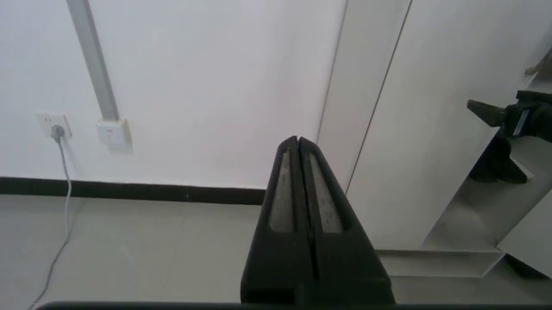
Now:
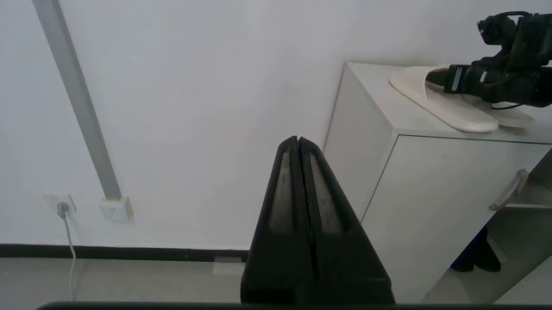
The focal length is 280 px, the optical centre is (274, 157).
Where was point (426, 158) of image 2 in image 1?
out of view
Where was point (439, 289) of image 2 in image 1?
[458, 223]
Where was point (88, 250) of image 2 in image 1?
[85, 186]
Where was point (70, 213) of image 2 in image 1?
[65, 140]
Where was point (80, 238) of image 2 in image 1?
[77, 172]
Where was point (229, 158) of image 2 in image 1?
[233, 71]
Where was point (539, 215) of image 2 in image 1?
out of view
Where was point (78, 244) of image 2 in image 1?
[75, 178]
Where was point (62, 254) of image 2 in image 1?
[58, 191]
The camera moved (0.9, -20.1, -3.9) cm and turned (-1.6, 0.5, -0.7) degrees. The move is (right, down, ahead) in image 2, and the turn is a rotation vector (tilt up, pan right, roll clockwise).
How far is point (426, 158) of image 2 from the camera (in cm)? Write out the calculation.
Same point in image 1: out of view, so can't triangulate
Estimated depth ≈ 35.2 cm
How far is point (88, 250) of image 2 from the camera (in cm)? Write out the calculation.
Same point in image 1: (85, 186)
Lens distortion: small
Corrected for the turn = (85, 186) rotated by (1.6, -0.5, 0.7) degrees = (82, 176)
Disparity in y = 176 − 250 = -74 px
Pixels from centre = 176 − 157 = 19 px
Depth = (focal length × move down − pixels from centre × move ahead) / disparity = (280 × (-20.1) − 19 × (-3.9)) / (-74) = (-5628 − (-74.1)) / (-74) = -5553.9 / (-74) = 75.1 cm
